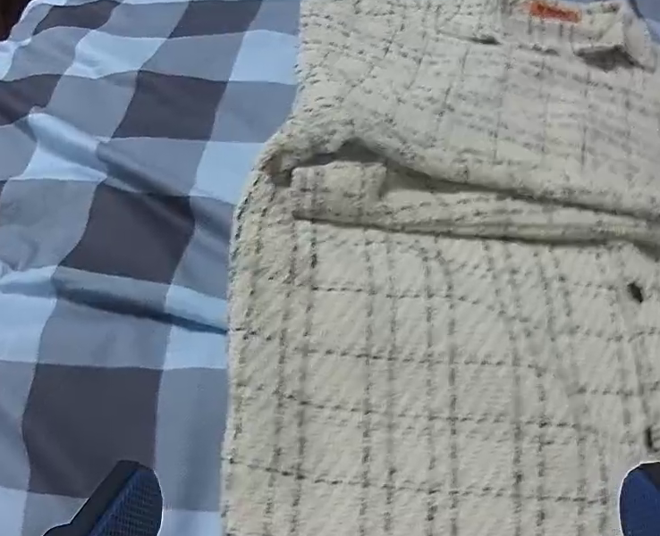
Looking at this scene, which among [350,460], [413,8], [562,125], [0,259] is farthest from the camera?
[413,8]

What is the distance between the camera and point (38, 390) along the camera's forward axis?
0.902 feet

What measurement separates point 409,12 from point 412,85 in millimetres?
130

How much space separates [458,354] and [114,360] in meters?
0.192

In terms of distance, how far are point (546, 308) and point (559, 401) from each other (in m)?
0.061

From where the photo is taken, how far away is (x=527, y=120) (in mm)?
393

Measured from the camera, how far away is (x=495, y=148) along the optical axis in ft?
1.237

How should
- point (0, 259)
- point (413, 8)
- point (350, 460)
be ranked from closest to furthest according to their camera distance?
point (350, 460) < point (0, 259) < point (413, 8)

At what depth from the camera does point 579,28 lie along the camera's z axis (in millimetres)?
506

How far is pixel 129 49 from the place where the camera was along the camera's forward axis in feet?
1.486

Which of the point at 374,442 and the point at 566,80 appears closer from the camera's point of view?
the point at 374,442

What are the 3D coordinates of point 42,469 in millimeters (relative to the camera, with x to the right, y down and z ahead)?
(-156, 103, 252)

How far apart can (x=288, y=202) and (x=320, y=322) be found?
0.082 m

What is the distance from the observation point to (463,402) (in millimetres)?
277

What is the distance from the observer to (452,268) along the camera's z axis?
33.4 centimetres

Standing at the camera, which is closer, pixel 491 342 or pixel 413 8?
pixel 491 342

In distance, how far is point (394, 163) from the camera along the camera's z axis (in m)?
0.355

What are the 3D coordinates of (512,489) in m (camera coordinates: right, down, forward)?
(0.091, 0.112, 0.253)

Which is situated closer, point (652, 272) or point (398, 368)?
point (398, 368)

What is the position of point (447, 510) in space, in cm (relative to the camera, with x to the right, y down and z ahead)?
(5.6, 11.9, 24.8)

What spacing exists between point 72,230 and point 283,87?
0.201 meters

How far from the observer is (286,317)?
0.982 feet

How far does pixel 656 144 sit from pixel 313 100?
0.288m
